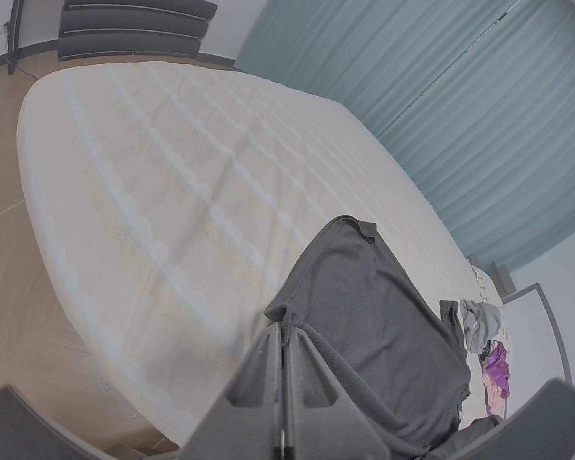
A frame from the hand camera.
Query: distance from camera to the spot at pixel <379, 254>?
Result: Maybe 0.343 metres.
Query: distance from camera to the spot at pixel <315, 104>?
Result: Maybe 0.739 metres.
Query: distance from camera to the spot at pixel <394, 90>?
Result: Maybe 1.165 metres.
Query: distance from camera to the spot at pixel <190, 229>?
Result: Maybe 0.178 metres.
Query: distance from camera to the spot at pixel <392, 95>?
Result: Maybe 1.188 metres.
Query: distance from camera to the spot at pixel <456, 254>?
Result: Maybe 0.925 metres.
